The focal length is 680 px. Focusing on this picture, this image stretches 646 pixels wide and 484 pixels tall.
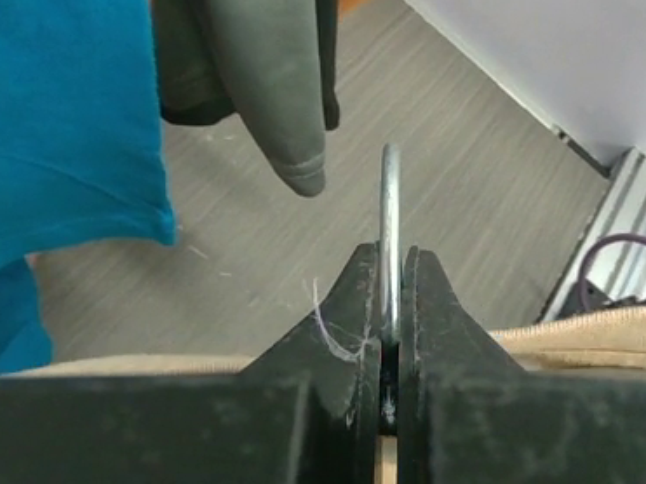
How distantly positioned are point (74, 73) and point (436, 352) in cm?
16.2

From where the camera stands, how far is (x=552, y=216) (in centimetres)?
69.0

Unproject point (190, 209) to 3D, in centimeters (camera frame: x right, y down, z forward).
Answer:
(-10.5, -2.7, 56.5)

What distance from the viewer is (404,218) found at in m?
0.63

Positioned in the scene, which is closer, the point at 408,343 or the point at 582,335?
the point at 408,343

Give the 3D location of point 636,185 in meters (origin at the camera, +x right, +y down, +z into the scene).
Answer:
(0.360, -0.064, 0.747)

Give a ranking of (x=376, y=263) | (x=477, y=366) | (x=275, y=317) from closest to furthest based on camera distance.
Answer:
1. (x=477, y=366)
2. (x=376, y=263)
3. (x=275, y=317)

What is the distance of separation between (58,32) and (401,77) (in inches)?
21.21

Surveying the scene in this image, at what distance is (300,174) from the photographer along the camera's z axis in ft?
0.96

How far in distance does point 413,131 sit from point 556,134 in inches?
7.29

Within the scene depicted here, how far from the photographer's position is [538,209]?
68.8 cm

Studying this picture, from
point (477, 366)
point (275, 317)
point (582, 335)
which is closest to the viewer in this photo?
point (477, 366)

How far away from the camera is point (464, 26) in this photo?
0.77m

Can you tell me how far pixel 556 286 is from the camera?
65.7 centimetres

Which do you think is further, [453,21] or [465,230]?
[453,21]

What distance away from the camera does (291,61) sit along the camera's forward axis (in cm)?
26.2

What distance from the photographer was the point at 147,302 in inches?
20.71

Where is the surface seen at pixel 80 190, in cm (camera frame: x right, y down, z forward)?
(-9.4, -2.1, 28.0)

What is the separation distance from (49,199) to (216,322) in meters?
0.27

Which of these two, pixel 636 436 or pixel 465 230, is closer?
pixel 636 436

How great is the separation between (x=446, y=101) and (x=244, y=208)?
0.847 feet

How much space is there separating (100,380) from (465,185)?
2.138 feet

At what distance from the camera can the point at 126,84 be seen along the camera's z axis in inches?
8.57
